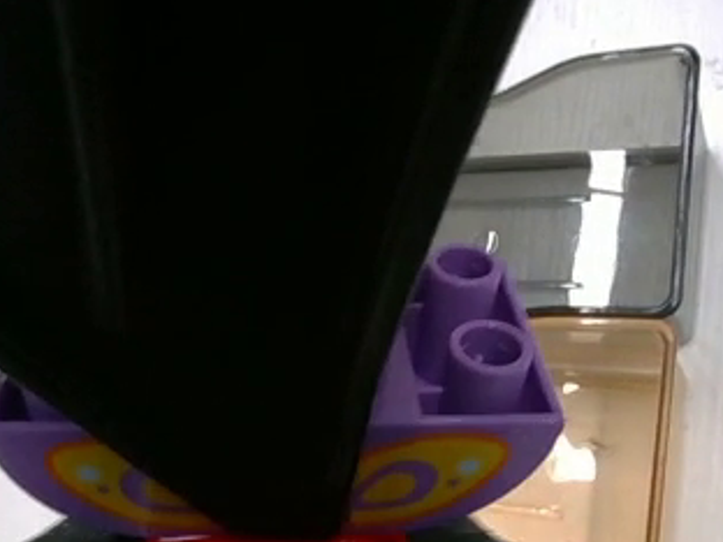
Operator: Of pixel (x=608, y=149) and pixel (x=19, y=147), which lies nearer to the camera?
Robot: Pretty sure it's pixel (x=19, y=147).
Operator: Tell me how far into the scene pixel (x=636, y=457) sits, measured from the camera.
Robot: Somewhere near 11.9 inches.
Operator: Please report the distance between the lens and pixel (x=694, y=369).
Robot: I'd estimate 12.0 inches.
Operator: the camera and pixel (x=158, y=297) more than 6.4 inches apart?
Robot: no
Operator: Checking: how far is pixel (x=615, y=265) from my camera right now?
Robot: The camera is 12.8 inches from pixel (x=615, y=265).
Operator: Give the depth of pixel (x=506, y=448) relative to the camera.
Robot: Approximately 3.8 inches.
